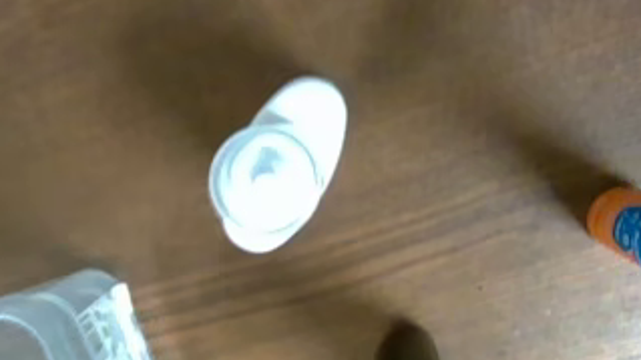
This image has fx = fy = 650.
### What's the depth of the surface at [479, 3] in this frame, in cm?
30.3 centimetres, roughly.

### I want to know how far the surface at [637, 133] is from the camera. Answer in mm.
The camera is 306 millimetres from the surface at [637, 133].

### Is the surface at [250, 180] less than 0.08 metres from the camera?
No.

